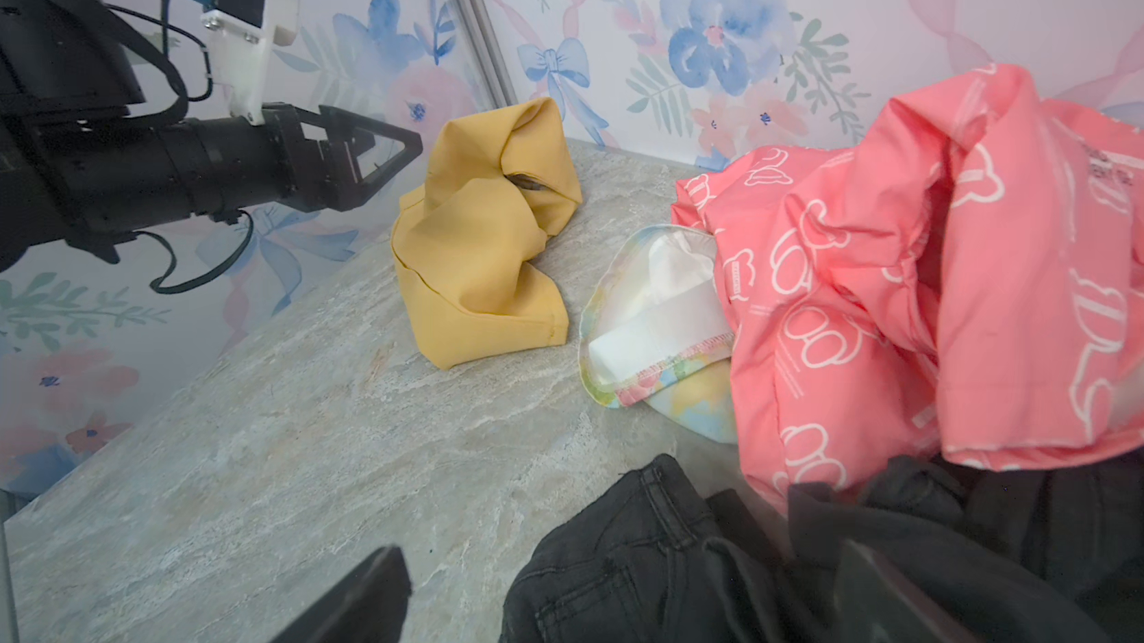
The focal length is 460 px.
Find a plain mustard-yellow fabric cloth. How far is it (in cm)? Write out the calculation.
Position in the image: (473, 226)
Endpoints: (393, 254), (570, 217)
Apparent span = sqrt((570 - 393)**2 + (254 - 217)**2) = 181 px
Real span ~ 19.5 cm
Depth = focal length * real span / apparent span = 460 * 19.5 / 181 = 49.6 cm
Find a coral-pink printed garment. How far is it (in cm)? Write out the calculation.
Position in the image: (1002, 285)
Endpoints: (962, 74), (1070, 464)
Apparent span = sqrt((1070 - 962)**2 + (464 - 74)**2) = 405 px
Real span ~ 15.5 cm
Depth = focal length * real span / apparent span = 460 * 15.5 / 405 = 17.6 cm
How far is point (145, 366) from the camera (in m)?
0.522
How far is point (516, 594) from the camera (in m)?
0.233
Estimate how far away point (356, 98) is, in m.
0.611
